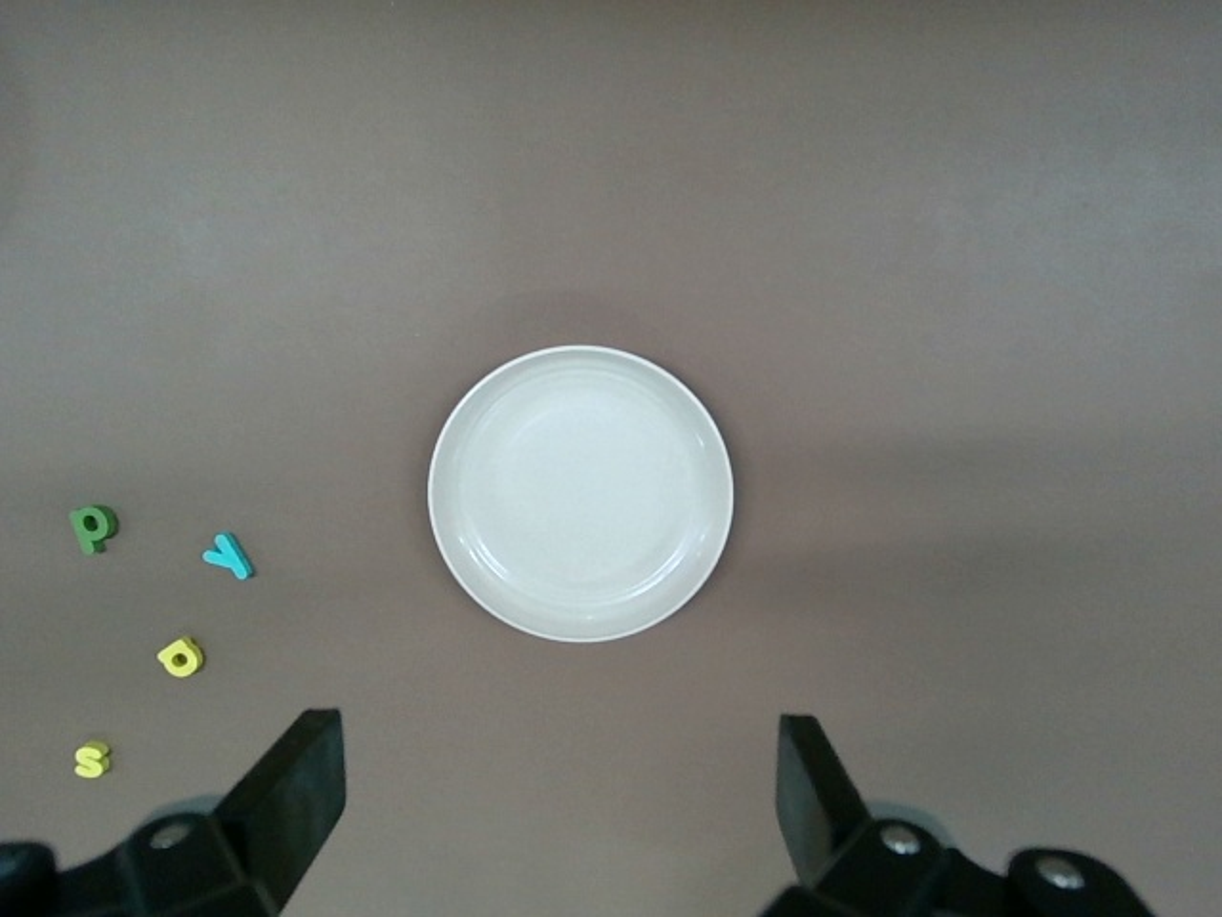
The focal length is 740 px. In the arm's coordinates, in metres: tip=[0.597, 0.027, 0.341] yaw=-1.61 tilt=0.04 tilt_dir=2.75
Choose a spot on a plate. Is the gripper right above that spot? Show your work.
Plate: pixel (583, 482)
Spot straight below the gripper: (602, 472)
Gap right in the image ≈ -0.013 m
Gap up in the image ≈ -0.007 m
Image right, in the arm's axes = (cos(yaw), sin(yaw)) = (cos(-1.61), sin(-1.61)) = (-0.039, -0.999)
Image up, in the arm's axes = (-sin(yaw), cos(yaw)) = (0.999, -0.039)
Move = gap right * image right + gap up * image up = -0.013 * (-0.039, -0.999) + (-0.007) * (0.999, -0.039) = (-0.006, 0.013) m
Target = tip + move = (0.597, 0.027) + (-0.006, 0.013) = (0.591, 0.040) m
Length of the move = sqrt((-0.006)^2 + 0.013^2) = 0.014 m
Lined up (within 0.02 m)? 0.014 < 0.02, so yes
